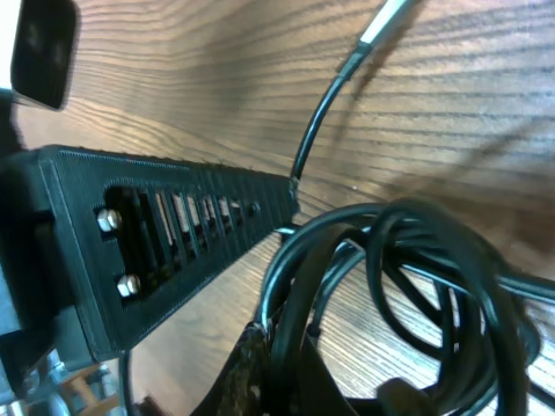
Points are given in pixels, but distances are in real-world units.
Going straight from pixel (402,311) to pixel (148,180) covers 0.13 meters.
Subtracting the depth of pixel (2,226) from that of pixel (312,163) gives 0.10 meters.
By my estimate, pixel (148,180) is 0.12 meters from the camera.
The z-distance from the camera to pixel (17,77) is 0.12 meters.
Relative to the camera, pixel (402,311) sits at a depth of 0.18 meters.
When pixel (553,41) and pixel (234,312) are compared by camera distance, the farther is pixel (234,312).
